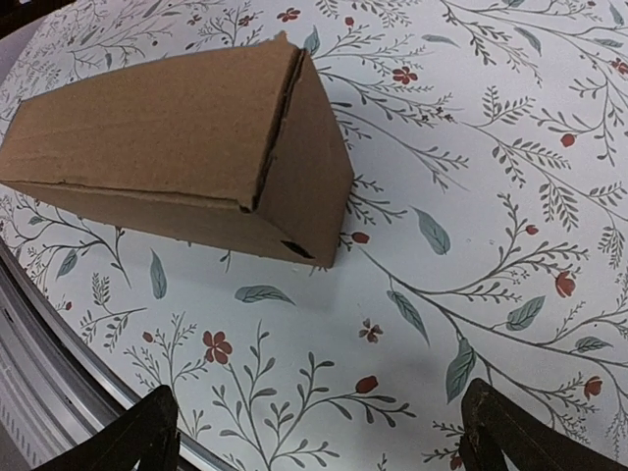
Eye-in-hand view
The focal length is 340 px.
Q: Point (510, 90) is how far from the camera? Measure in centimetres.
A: About 15.9 centimetres
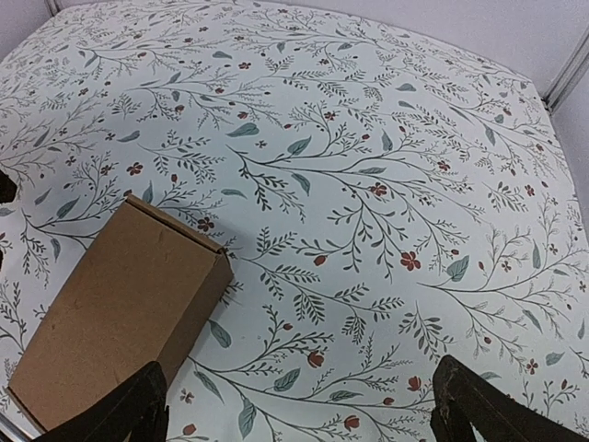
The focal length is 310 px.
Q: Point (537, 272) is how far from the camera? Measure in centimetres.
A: About 25.9 centimetres
